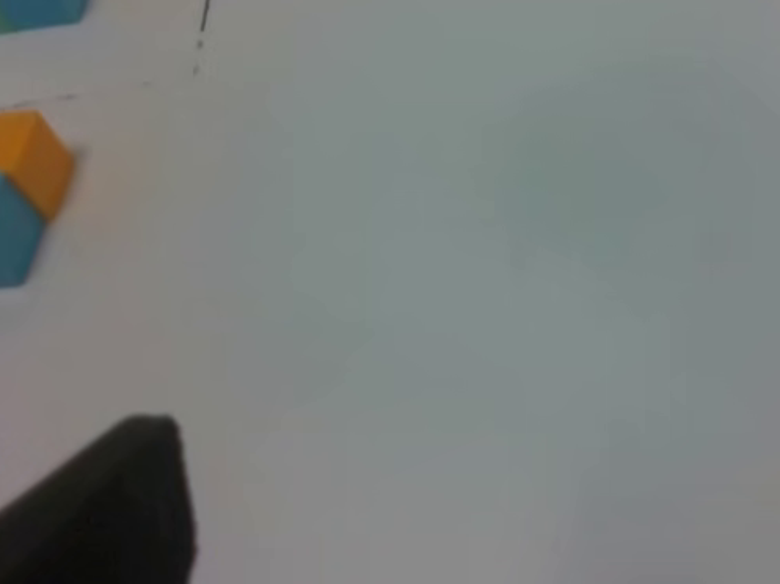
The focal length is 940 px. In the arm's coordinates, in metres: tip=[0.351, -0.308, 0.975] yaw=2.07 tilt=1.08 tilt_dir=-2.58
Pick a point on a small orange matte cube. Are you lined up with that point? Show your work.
Small orange matte cube: pixel (29, 153)
Spot straight below the gripper: below the image
Error right in the image ≈ -0.232 m
Error up in the image ≈ 0.239 m
Image right, in the arm's axes = (cos(yaw), sin(yaw)) = (cos(2.07), sin(2.07)) = (-0.479, 0.878)
Image up, in the arm's axes = (-sin(yaw), cos(yaw)) = (-0.878, -0.479)
Move = error right × image right + error up × image up = -0.232 × (-0.479, 0.878) + 0.239 × (-0.878, -0.479) = (-0.099, -0.318) m
New position = tip + move = (0.351, -0.308) + (-0.099, -0.318) = (0.252, -0.626) m
Distance to move = √((-0.099)² + (-0.318)²) = 0.333 m
Lined up (within 0.02 m)? 0.333 ≥ 0.02, so no
